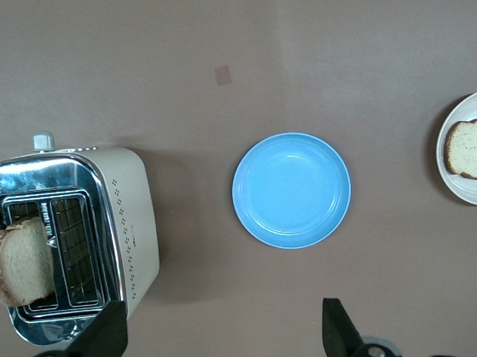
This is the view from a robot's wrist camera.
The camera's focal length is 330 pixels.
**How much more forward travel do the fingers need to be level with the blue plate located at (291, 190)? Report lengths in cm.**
About 41.1 cm.

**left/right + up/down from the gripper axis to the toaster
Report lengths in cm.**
18.0 cm left, then 2.3 cm up.

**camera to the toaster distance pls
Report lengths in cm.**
About 39.7 cm.

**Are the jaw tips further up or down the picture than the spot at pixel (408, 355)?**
Up.

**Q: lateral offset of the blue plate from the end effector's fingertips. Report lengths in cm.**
8.5 cm right.

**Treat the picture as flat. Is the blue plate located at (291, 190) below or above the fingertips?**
Above.

